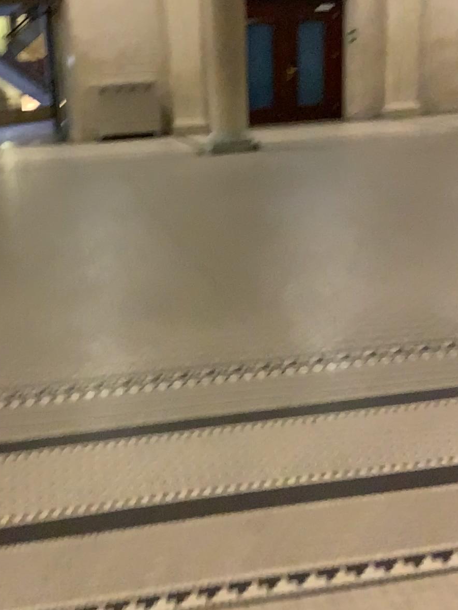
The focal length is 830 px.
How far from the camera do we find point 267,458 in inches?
113

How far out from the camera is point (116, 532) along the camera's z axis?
96.0 inches

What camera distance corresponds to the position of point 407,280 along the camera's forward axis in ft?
16.0

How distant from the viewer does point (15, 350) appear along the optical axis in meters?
3.96

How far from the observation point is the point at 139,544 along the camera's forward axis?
7.78ft

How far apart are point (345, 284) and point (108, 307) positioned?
1.39 metres

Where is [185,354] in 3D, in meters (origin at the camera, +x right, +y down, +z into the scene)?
(-0.21, 0.24, 3.96)

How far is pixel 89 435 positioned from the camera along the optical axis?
10.2 feet

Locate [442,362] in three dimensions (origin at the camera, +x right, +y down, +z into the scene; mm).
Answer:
(911, 245, 3620)

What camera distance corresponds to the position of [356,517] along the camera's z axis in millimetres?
2433

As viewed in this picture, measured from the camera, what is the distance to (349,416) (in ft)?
10.4

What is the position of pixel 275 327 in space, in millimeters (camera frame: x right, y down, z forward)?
(240, 116, 4342)

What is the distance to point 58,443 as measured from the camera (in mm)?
3034
